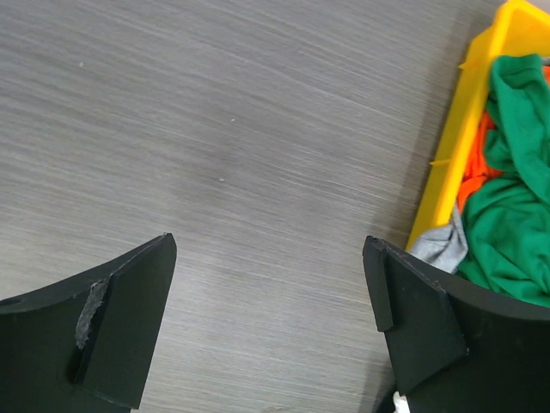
| finger-to-grey garment near column 442, row 247 gap | 0.236 m |
| finger-to-fabric near column 507, row 214 gap | 0.288 m |
